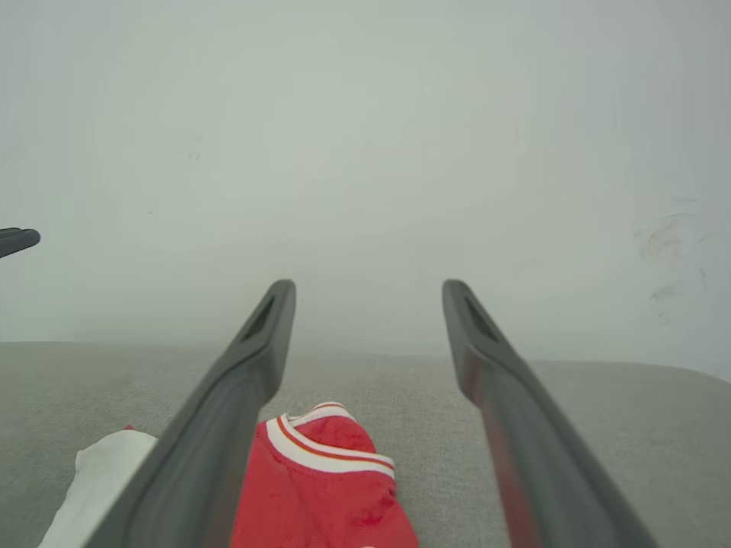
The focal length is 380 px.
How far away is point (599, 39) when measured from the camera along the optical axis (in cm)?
47.7

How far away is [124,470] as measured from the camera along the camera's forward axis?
10.48 inches

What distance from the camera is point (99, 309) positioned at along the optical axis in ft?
2.42

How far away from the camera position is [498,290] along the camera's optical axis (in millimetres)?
605

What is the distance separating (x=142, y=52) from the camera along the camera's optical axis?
22.41 inches

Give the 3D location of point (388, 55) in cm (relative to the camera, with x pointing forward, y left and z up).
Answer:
(52.2, -3.3, 31.2)

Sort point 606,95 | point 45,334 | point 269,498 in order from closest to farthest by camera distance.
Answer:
point 269,498 < point 606,95 < point 45,334

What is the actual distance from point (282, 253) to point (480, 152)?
0.36 m

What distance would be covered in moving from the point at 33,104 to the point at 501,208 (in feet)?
2.69

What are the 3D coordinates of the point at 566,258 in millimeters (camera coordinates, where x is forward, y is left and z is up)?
(572, -313, 25)

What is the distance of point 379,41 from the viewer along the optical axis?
51.8 cm

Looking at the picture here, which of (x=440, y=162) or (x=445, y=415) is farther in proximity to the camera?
(x=440, y=162)

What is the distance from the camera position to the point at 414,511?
0.26 m

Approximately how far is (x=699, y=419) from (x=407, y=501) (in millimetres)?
293

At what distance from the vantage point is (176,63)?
56.8 centimetres

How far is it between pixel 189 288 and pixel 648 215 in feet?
2.52

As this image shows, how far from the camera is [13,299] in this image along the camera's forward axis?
0.77 metres

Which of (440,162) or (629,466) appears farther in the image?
(440,162)

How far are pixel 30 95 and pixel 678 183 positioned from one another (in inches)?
41.64

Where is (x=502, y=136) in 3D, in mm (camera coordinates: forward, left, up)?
(532, -199, 200)

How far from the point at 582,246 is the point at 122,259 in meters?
0.80

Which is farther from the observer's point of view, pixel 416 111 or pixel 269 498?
pixel 416 111

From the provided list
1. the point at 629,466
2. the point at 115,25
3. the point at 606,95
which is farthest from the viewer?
the point at 115,25
